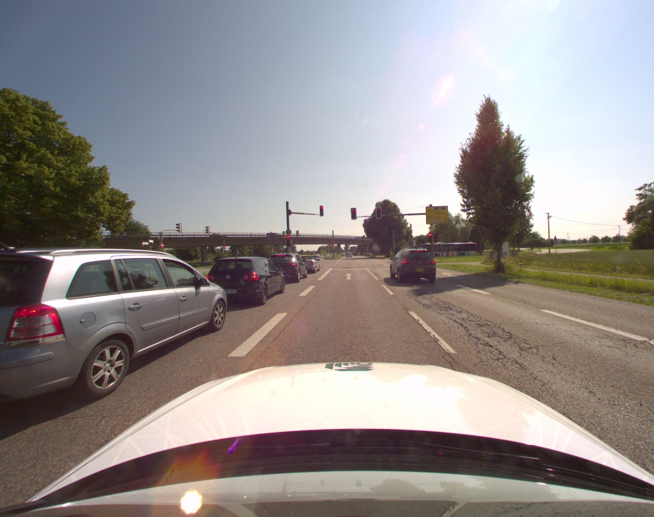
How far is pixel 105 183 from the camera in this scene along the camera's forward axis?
23155 millimetres

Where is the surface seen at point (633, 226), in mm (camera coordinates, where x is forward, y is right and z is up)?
(38315, 43287, 4376)

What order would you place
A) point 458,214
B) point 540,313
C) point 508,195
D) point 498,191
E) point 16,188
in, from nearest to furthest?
point 540,313 < point 498,191 < point 508,195 < point 16,188 < point 458,214

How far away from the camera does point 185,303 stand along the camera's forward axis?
16.0 ft

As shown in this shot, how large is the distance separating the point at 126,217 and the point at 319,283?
22666mm

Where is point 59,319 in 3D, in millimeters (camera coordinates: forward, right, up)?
(2984, -2533, -574)

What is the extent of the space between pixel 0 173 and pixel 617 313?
104 feet

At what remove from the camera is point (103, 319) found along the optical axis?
11.2 ft

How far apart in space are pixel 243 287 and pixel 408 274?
7.96 meters

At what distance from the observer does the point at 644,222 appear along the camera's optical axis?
124ft

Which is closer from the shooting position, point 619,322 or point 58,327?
point 58,327

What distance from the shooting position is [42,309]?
293 centimetres

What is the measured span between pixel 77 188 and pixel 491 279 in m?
28.9

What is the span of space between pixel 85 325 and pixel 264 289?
19.7ft

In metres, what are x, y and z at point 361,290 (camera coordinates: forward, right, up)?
(11.47, 1.40, -1.26)

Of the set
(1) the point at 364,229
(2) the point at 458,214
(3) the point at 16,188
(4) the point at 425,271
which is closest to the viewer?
(4) the point at 425,271

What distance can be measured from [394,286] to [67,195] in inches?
979

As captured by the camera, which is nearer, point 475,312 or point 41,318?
point 41,318

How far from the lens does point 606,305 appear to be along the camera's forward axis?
7355 mm

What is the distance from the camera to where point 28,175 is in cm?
2045

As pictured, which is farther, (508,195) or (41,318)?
(508,195)

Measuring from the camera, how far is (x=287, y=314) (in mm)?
7361

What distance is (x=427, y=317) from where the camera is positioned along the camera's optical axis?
6.48 metres
